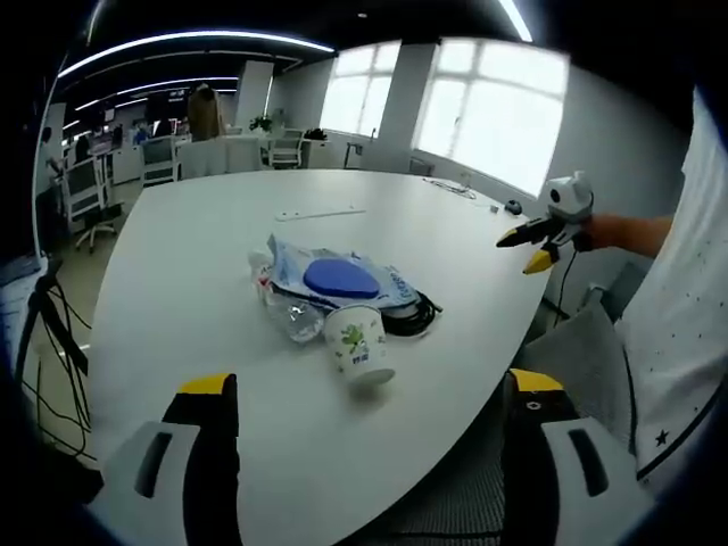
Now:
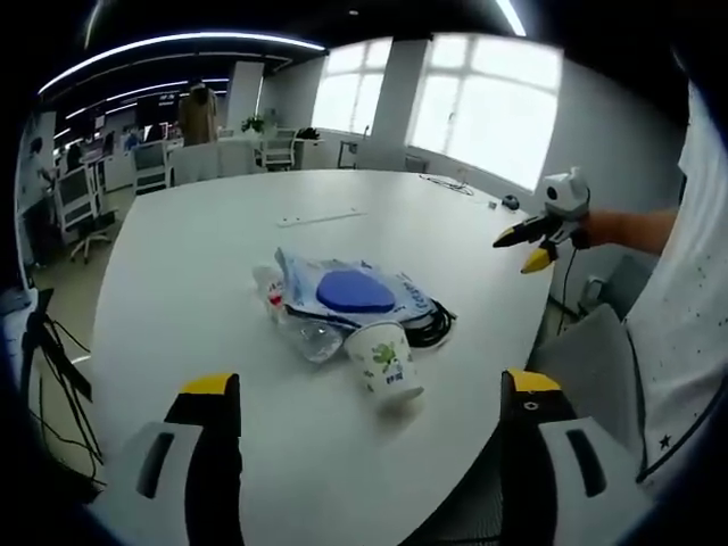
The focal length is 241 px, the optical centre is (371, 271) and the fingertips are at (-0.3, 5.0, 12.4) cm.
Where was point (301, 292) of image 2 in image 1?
[287, 274]
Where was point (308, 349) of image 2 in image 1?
[293, 330]
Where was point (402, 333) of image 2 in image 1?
[376, 317]
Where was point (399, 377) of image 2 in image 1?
[365, 358]
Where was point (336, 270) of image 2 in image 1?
[324, 258]
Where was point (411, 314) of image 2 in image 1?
[394, 302]
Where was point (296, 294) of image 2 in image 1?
[282, 275]
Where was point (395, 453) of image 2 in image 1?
[365, 435]
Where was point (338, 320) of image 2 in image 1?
[320, 301]
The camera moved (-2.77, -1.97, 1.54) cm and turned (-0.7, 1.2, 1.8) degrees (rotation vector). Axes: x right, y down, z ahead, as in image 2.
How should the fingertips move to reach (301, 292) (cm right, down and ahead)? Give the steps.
Match in image 1: (287, 274)
Lens distortion: small
Without the rotation = (287, 274) rotated by (0.7, -1.2, -1.8) degrees = (281, 274)
Disparity in x = 281 - 301 = -20 px
Pixels from centre = 281 - 371 = -90 px
Depth = (focal length * move right - pixels from centre * move ahead) / disparity = (241 * (-2.77) - (-90) * 1.54) / (-20) = (-667.57 - (-138.6)) / (-20) = -528.97 / (-20) = 26.4 cm
Right of the camera: about -7.9 cm
Down from the camera: about 2.5 cm
From the fingertips = (right, down, depth) - fingertips = (-7.9, 2.5, 26.4) - (-0.3, 5.0, 12.4) = (-7.6, -2.5, 14.0) cm
Between the fingers? no
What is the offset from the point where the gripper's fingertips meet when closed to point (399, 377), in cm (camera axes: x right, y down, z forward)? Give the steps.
Match in image 1: (365, 358)
Lens distortion: too large to triangulate
Depth by eye: about 21.5 cm
Right of the camera: about 2.8 cm
Down from the camera: about 10.2 cm
From the fingertips = (right, down, depth) - fingertips = (2.8, 10.2, 21.5) - (-0.3, 5.0, 12.4) = (3.1, 5.2, 9.1) cm
Between the fingers? no
